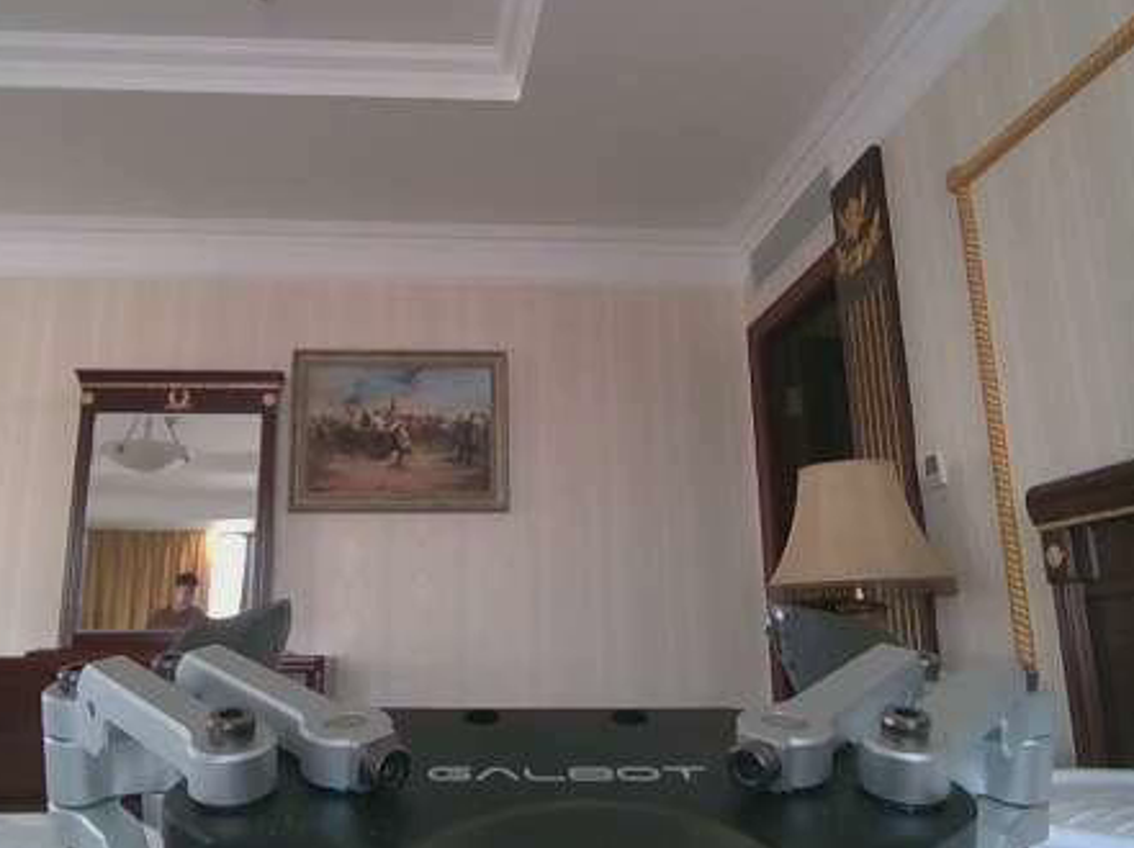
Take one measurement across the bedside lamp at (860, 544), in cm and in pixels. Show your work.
Real size ≈ 32.5 cm
Edge pixels: (860, 461), (860, 597)
Size in pixels = 597 − 461 = 136 px
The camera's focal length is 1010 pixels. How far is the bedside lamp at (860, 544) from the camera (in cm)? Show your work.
Distance from the camera = focal length × real size ÷ size in pixels = 1010 × 32.5 ÷ 136 = 241.4 cm
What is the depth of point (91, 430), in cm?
357.2
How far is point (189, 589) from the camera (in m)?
3.473
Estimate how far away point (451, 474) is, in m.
3.671
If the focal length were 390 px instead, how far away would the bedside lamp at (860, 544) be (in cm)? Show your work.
Distance from the camera = focal length × real size ÷ size in pixels = 390 × 32.5 ÷ 136 = 93.2 cm
